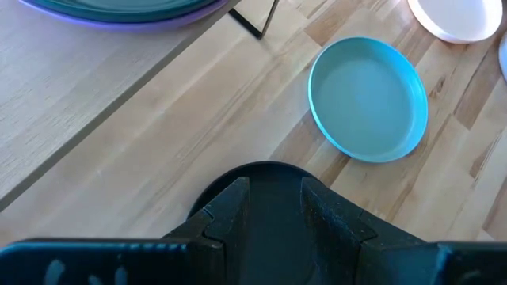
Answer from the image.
Question: How much more forward travel do the fingers need to be level with the black plate at (277, 264)?
Answer: 14.1cm

Question: Can you tell me the distance from the gripper's fingers to the purple plate at (173, 23)?
Answer: 12.0cm

Question: Robot, how far up or down in your own frame do you need to shift to line up with the black plate at (277, 264)?
Answer: down: 18.3cm

